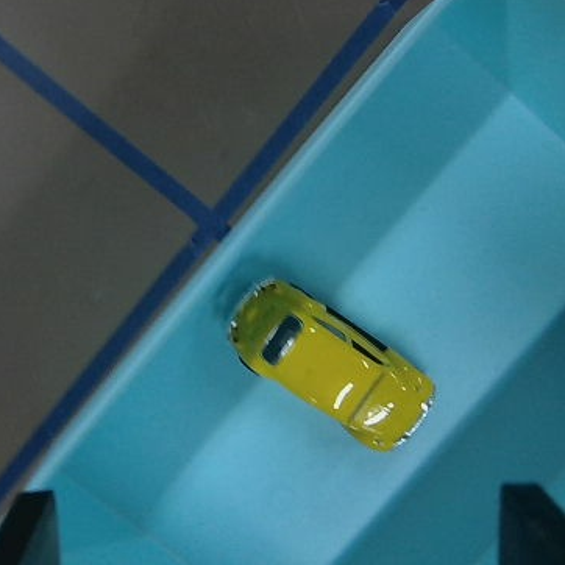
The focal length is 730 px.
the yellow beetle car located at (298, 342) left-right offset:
0.025 metres to the right
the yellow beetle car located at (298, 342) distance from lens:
0.345 metres
